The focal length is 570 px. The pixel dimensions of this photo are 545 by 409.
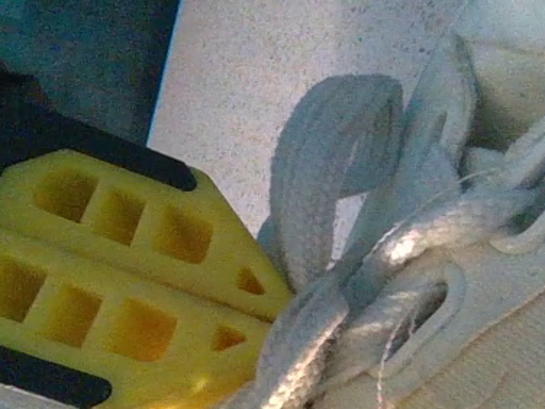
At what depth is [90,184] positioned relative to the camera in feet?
0.359

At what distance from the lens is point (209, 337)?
9.8 cm

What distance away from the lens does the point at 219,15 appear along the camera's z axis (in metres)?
0.464

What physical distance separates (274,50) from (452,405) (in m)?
0.284

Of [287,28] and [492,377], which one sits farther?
[287,28]

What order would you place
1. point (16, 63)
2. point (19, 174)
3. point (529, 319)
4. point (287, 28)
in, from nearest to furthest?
1. point (529, 319)
2. point (19, 174)
3. point (287, 28)
4. point (16, 63)

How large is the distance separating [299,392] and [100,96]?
2.018ft

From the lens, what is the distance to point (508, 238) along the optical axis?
0.287 feet

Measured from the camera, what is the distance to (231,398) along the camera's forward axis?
95mm

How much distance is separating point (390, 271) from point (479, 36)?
0.050 m

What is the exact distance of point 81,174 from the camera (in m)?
0.108

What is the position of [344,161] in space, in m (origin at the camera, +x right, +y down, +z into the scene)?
(0.014, -0.008, 0.110)

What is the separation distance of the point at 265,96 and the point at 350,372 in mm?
261

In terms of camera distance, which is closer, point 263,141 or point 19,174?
point 19,174

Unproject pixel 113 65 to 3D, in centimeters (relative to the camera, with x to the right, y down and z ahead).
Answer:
(-17.8, -15.4, 65.1)

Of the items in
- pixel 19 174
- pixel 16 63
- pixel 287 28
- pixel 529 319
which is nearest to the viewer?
pixel 529 319

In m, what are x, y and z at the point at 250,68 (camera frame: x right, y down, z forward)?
(-0.015, -0.086, 0.374)

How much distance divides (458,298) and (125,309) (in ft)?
0.185

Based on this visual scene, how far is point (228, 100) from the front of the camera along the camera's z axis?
40.2 cm

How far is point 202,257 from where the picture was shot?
0.366 feet

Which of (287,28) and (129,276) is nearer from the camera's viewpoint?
(129,276)

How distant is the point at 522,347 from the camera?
84 millimetres

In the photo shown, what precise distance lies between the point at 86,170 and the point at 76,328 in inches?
1.18
